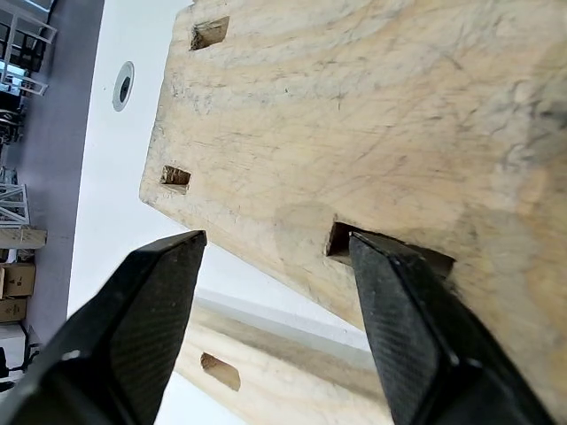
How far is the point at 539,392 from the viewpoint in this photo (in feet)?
0.206

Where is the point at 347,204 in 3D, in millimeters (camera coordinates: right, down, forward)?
(23, -8, 96)

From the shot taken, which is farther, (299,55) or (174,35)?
(174,35)

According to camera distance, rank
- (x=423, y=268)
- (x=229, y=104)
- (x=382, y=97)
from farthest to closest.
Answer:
(x=229, y=104) → (x=382, y=97) → (x=423, y=268)

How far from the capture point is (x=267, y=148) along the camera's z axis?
0.384 feet

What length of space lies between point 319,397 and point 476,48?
12.7 centimetres

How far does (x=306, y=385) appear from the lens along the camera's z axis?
11.0 centimetres

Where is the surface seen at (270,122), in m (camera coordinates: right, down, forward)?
(-0.006, -0.045, 0.117)

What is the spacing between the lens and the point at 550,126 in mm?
64

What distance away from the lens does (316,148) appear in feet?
0.340

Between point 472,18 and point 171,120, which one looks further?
point 171,120

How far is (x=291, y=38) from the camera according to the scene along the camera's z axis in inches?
4.38

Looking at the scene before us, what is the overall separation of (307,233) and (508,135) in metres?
0.066

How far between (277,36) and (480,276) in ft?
0.388

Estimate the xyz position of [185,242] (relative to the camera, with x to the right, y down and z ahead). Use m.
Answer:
(-0.031, 0.005, 0.084)

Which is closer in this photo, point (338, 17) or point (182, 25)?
point (338, 17)

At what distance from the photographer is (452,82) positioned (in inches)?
3.04

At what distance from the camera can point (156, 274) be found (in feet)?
0.217

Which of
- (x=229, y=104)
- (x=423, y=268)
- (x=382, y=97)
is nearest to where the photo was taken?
(x=423, y=268)

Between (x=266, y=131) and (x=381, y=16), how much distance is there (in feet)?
0.187

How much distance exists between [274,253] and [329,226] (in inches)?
1.13

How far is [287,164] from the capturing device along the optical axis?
0.111 m
